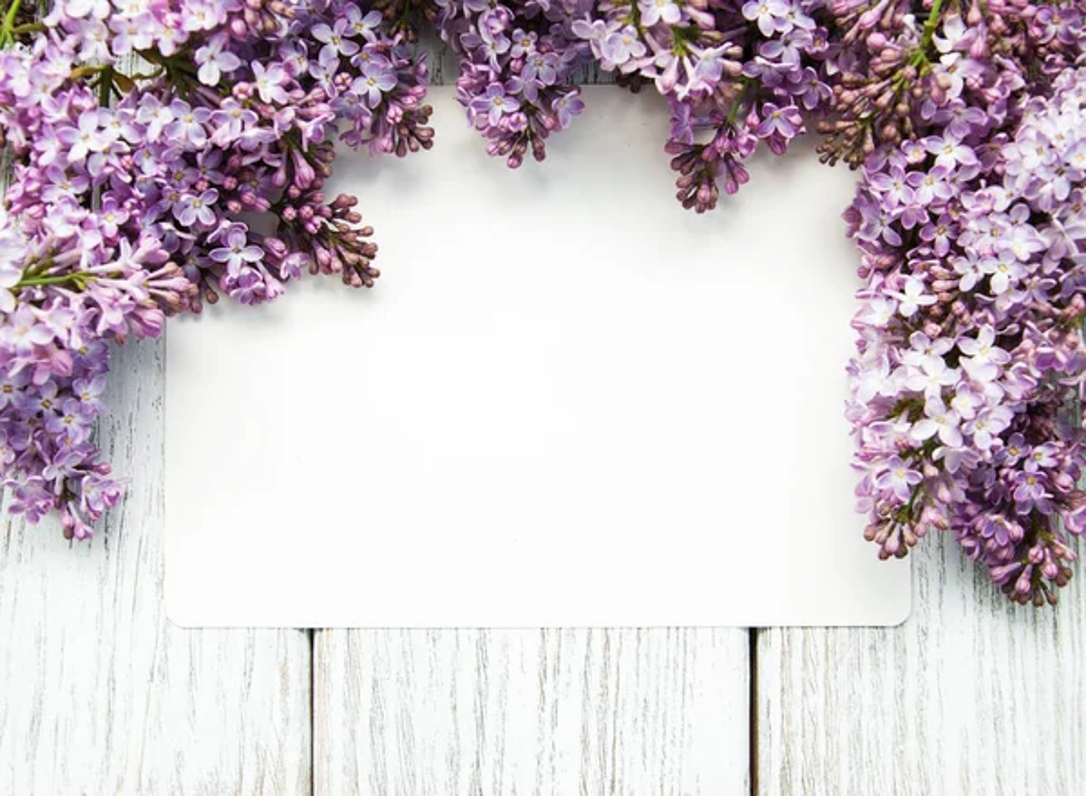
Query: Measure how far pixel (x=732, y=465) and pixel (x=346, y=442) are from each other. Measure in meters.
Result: 0.103
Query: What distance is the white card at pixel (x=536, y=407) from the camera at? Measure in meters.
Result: 0.455
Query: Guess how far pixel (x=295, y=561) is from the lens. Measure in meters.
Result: 0.454
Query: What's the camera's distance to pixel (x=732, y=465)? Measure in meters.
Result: 0.455
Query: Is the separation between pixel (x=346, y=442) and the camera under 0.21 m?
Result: No.
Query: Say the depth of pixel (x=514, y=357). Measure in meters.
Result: 0.455
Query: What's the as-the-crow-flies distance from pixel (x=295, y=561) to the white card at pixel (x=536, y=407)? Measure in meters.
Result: 0.076
